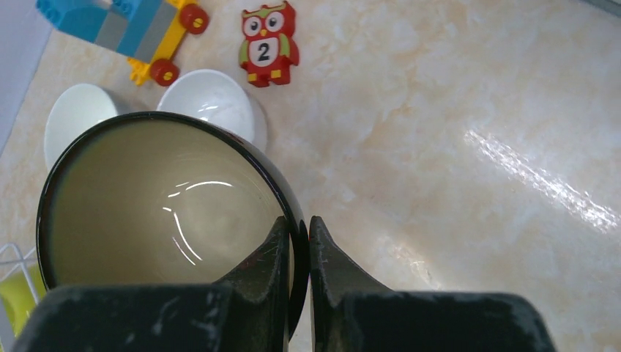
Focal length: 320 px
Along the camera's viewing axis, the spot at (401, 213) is 26 cm out.
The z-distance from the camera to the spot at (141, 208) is 17 cm.
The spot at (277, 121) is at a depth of 30 cm.
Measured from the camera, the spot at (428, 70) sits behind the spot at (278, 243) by 15 cm.
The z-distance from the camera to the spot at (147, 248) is 17 cm.
